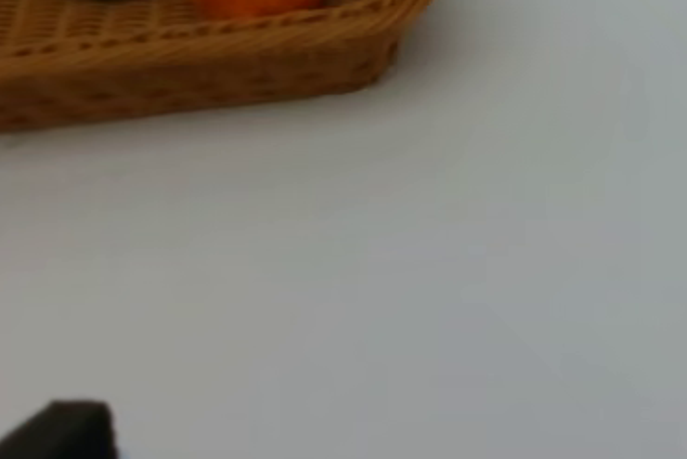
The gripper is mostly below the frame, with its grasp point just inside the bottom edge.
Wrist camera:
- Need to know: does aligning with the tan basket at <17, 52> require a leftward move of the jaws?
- yes
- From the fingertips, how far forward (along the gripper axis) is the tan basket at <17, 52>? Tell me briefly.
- Approximately 36.6 cm.
